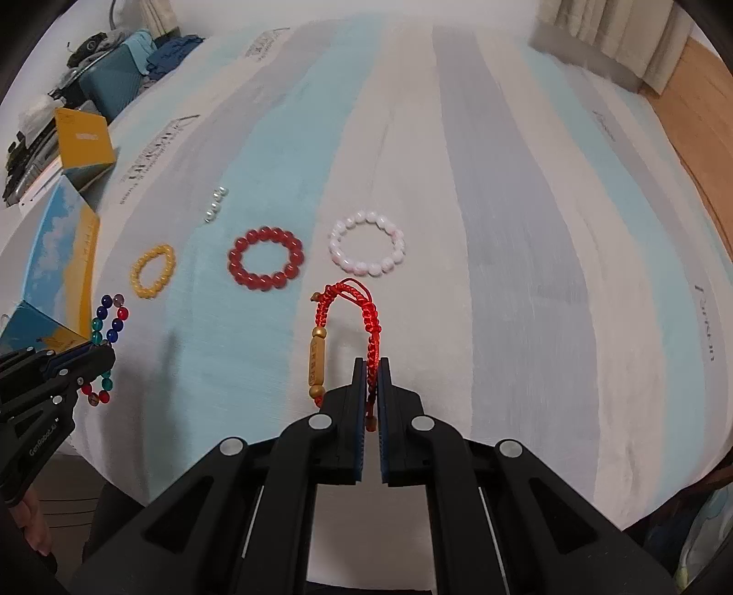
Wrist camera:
Is the gap between the camera and the striped bed seen at 504,229 smaller than 5.5 inches? Not visible? Then just say none.
Answer:
no
Compute the norm of the vector from pixel 561,282 to pixel 559,252. (Unit: inches)
Answer:
1.6 inches
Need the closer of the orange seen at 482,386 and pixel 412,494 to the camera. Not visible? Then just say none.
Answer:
none
